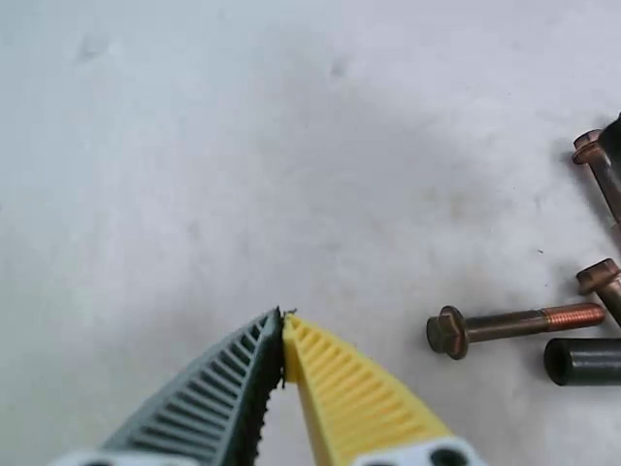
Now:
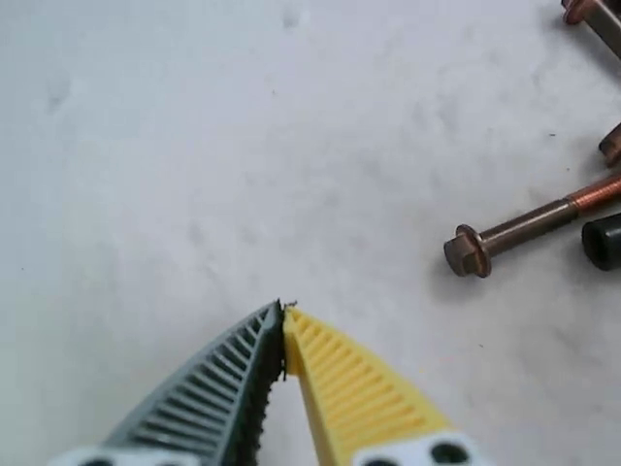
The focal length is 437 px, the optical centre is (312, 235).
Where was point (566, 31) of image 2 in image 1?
[571, 167]
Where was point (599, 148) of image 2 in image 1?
[576, 276]
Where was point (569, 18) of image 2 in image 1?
[576, 158]
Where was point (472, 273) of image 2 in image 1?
[446, 353]
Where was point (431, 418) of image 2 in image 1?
on the gripper
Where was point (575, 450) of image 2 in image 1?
out of view
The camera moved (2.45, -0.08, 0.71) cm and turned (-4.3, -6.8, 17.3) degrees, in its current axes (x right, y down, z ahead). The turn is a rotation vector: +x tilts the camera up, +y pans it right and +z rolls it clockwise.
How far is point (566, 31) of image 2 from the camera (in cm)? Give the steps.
Match in image 1: (571, 167)
Lens distortion: small
Corrected for the turn = (571, 167) rotated by (4.3, 6.8, -17.3) degrees = (611, 36)
Disparity in x = 611 - 566 = 45 px
Pixels from centre = 611 - 312 = 299 px
Depth = (focal length · move right - pixels from centre · move ahead) / disparity = (437 · 2.45 - 299 · 0.71) / 45 = (1070.65 - 212.29) / 45 = 858.36 / 45 = 19.1 cm
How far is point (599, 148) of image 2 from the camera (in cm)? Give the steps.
Match in image 1: (576, 276)
Lens distortion: small
Corrected for the turn = (576, 276) rotated by (4.3, 6.8, -17.3) degrees = (648, 150)
Disparity in x = 648 - 599 = 49 px
Pixels from centre = 648 - 312 = 336 px
Depth = (focal length · move right - pixels from centre · move ahead) / disparity = (437 · 2.45 - 336 · 0.71) / 49 = (1070.65 - 238.56) / 49 = 832.09 / 49 = 17.0 cm
